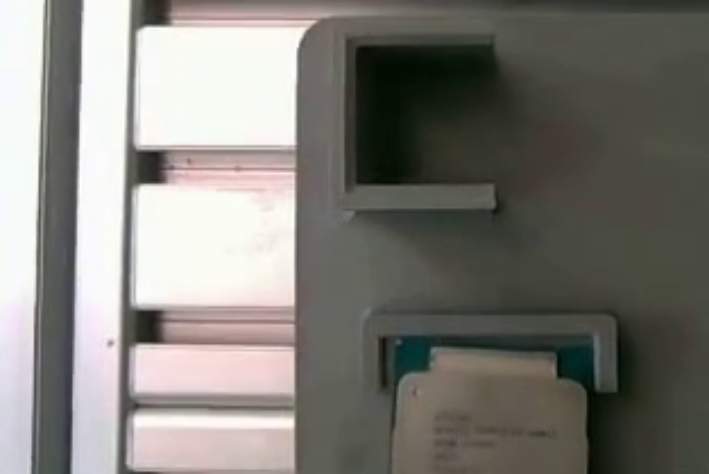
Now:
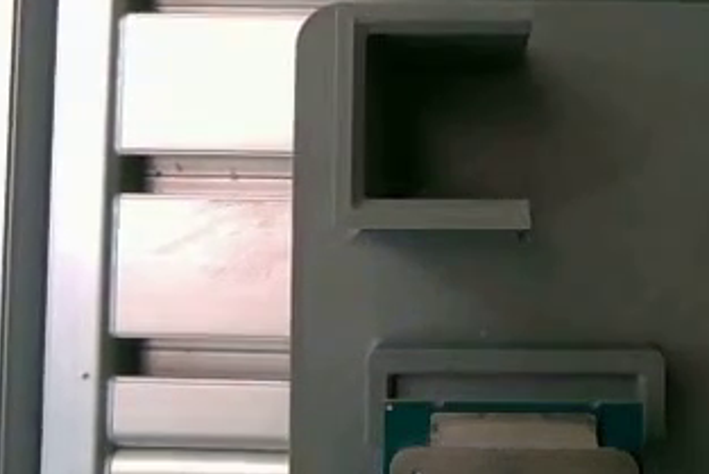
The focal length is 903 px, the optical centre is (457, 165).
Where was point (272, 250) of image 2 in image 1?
[275, 231]
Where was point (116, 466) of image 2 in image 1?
[138, 421]
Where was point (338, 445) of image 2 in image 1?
[337, 401]
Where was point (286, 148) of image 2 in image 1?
[286, 143]
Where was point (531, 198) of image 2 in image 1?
[498, 182]
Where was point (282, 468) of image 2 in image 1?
[288, 422]
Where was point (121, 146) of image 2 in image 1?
[139, 143]
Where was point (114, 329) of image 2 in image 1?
[135, 303]
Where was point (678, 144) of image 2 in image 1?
[628, 136]
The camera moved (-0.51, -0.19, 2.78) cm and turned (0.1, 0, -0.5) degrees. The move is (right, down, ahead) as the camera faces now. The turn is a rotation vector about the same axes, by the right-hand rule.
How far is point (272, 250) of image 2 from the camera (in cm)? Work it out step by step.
Match in image 1: (275, 231)
Lens distortion: small
Corrected for the turn = (275, 231) rotated by (-0.1, 0, 0.5) degrees = (274, 231)
Shift in y = 231 − 250 = -19 px
Pixels from centre = 231 − 165 = 66 px
Depth = (focal length × move down − pixels from centre × move ahead) / shift = (903 × (-0.19) − 66 × 2.78) / (-19) = (-171.57 − 183.48) / (-19) = -355.05 / (-19) = 18.7 cm
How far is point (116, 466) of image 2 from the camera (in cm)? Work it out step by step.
Match in image 1: (138, 421)
Lens distortion: small
Corrected for the turn = (138, 421) rotated by (-0.1, 0, 0.5) degrees = (136, 420)
Shift in y = 420 − 466 = -46 px
Pixels from centre = 420 − 165 = 255 px
Depth = (focal length × move down − pixels from centre × move ahead) / shift = (903 × (-0.19) − 255 × 2.78) / (-46) = (-171.57 − 708.9) / (-46) = -880.47 / (-46) = 19.1 cm
